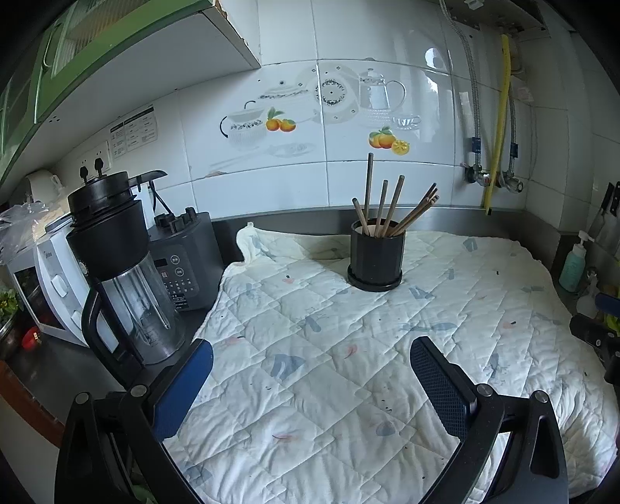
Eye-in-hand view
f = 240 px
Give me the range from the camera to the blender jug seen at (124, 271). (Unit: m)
about 0.257 m

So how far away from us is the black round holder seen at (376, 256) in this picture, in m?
about 0.411 m

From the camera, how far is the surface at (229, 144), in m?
about 0.468 m

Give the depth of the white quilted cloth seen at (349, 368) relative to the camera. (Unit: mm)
about 296 mm

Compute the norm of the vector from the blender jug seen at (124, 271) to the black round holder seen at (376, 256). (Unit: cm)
about 40.6 cm

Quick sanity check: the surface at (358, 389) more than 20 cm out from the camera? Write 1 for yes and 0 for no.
1

